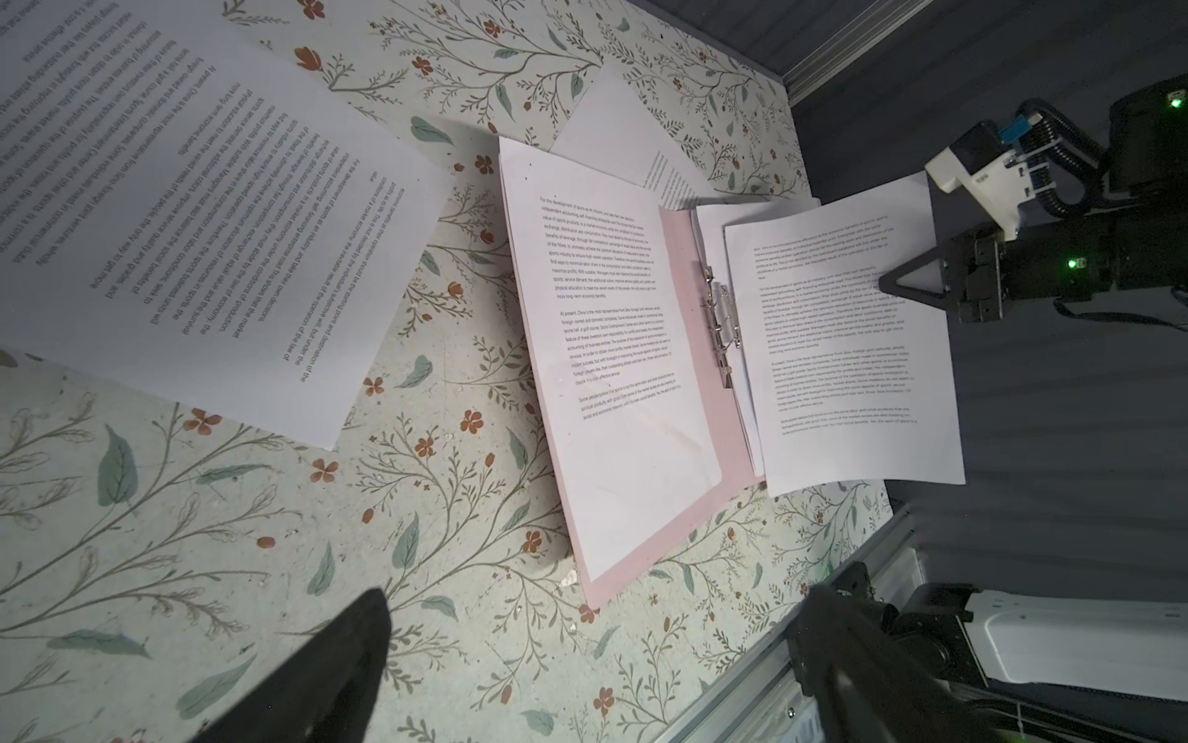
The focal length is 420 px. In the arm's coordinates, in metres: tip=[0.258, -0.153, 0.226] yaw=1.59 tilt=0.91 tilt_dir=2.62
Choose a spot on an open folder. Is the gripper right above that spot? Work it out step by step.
Open folder: pixel (681, 257)
Where the gripper would land: (400, 540)
Gap right in the image ≈ 0.265 m
Gap up in the image ≈ 0.270 m
Image right, in the arm's axes = (cos(yaw), sin(yaw)) = (cos(1.59), sin(1.59)) = (-0.019, 1.000)
Image up, in the arm's axes = (-sin(yaw), cos(yaw)) = (-1.000, -0.019)
Move = gap right × image right + gap up × image up = 0.265 × (-0.019, 1.000) + 0.270 × (-1.000, -0.019) = (-0.275, 0.260) m
New position = tip + move = (0.258, -0.153) + (-0.275, 0.260) = (-0.017, 0.107) m
Distance to move = √((-0.275)² + 0.260²) = 0.378 m
Lined up (within 0.02 m)? 0.378 ≥ 0.02, so no
